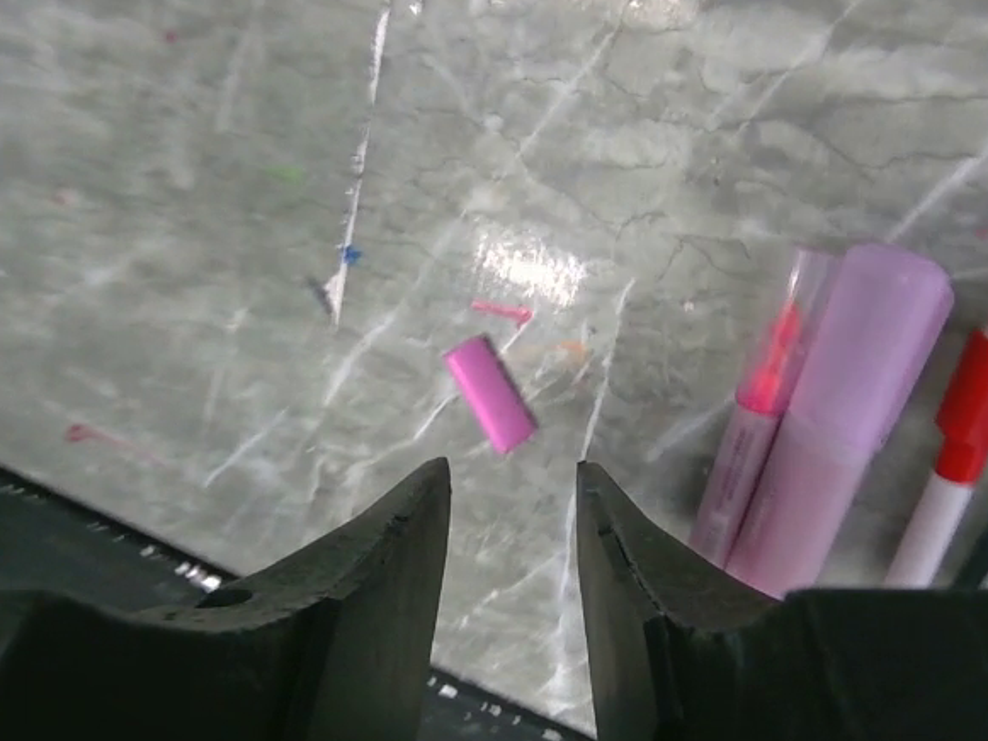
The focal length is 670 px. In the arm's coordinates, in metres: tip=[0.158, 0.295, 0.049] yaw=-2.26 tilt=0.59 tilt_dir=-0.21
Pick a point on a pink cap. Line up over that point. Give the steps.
Pink cap: at (476, 369)
Where the gripper would land: (556, 415)
Error right in the image: about -0.021 m
Error up in the image: about 0.014 m
Image right, in the arm's axes = (cos(yaw), sin(yaw)) = (cos(-2.26), sin(-2.26)) = (-0.636, -0.772)
Image up, in the arm's axes = (-sin(yaw), cos(yaw)) = (0.772, -0.636)
Move = error right * image right + error up * image up = -0.021 * (-0.636, -0.772) + 0.014 * (0.772, -0.636) = (0.024, 0.007) m
Target = tip + move = (0.158, 0.295) + (0.024, 0.007) = (0.182, 0.302) m
Distance to move = sqrt(0.024^2 + 0.007^2) = 0.025 m
Already lined up (within 0.02 m)? 0.025 >= 0.02, so no
